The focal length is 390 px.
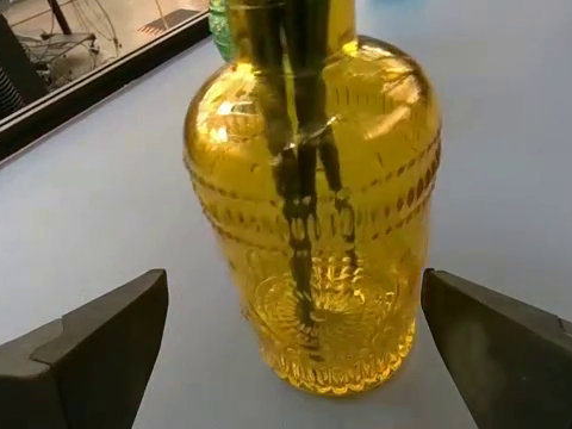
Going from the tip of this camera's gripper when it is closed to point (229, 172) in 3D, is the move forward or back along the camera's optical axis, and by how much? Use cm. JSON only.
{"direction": "back", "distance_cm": 3.3}

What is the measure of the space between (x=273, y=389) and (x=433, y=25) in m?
0.33

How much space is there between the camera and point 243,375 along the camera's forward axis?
0.471 ft

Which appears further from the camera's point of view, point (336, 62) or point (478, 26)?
point (478, 26)

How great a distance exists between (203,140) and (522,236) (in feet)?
0.50

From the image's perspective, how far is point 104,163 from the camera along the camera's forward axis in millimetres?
262

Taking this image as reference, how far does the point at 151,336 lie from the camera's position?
0.09 metres

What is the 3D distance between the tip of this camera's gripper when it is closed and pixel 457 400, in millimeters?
70

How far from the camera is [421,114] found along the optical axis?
0.08 meters

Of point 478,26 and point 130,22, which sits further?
point 130,22

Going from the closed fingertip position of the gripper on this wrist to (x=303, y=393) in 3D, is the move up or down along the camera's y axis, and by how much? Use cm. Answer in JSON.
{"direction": "down", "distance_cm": 4.4}

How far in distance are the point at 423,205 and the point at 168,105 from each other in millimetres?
269

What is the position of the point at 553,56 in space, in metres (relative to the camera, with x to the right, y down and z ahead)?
(0.183, -0.109, 0.276)

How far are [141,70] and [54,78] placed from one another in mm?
2817

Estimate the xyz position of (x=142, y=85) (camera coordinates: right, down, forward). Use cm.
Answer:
(-13.2, -11.9, 34.7)

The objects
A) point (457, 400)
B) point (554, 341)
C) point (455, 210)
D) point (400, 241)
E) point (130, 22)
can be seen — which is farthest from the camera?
point (130, 22)

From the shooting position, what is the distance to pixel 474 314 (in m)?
0.09

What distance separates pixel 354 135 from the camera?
0.07m

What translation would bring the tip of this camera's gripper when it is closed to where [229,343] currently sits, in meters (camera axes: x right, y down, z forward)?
(-0.026, 0.032, 0.044)

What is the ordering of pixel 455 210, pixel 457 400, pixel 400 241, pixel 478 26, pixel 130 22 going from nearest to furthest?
1. pixel 400 241
2. pixel 457 400
3. pixel 455 210
4. pixel 478 26
5. pixel 130 22

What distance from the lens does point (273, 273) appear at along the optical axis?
90mm

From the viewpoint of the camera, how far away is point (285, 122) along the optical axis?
0.07 meters

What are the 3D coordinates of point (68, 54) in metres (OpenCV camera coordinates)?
(-1.683, -1.240, 2.868)

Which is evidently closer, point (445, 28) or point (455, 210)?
point (455, 210)

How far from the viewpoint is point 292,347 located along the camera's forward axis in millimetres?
112

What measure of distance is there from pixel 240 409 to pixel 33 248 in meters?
0.15

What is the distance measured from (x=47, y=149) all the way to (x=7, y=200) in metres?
0.06
